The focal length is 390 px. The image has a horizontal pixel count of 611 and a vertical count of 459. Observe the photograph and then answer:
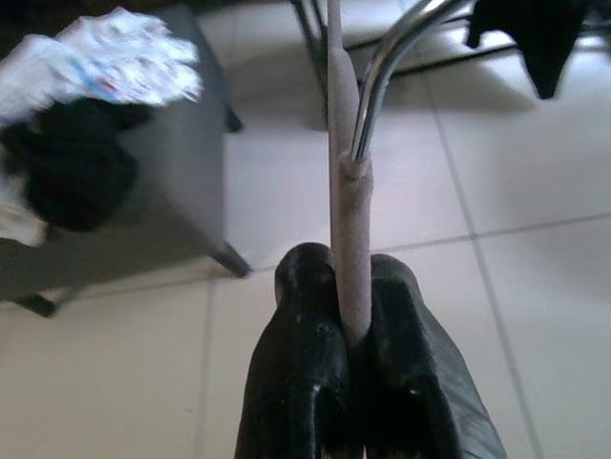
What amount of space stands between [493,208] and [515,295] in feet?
0.623

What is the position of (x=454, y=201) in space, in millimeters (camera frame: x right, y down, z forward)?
(315, -66, 829)

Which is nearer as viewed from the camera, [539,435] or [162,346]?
[539,435]

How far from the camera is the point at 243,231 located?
0.921 meters

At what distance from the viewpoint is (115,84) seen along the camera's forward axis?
563 mm

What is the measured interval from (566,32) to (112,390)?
3.909ft

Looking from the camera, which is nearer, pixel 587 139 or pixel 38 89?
pixel 38 89

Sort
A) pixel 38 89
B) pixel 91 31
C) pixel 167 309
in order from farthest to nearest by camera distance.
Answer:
pixel 167 309
pixel 91 31
pixel 38 89

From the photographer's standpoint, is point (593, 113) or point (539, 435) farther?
point (593, 113)

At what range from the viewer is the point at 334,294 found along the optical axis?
6.8 cm

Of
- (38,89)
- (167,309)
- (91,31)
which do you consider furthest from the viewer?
(167,309)

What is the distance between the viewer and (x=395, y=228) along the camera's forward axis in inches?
32.70

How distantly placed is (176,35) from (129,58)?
0.165m

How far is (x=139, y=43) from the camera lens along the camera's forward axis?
25.45 inches

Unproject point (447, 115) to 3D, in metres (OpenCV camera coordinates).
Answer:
(0.336, -0.283, 0.930)

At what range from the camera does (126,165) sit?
56.9 cm

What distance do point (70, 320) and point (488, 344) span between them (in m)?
0.934

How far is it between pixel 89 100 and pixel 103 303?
1.866 ft

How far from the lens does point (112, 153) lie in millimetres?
559

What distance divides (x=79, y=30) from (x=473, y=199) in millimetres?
825

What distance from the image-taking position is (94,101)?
0.538m

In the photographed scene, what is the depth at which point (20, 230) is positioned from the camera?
22.98 inches

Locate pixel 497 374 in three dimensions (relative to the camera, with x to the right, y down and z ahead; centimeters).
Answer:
(32.3, 24.2, 65.5)
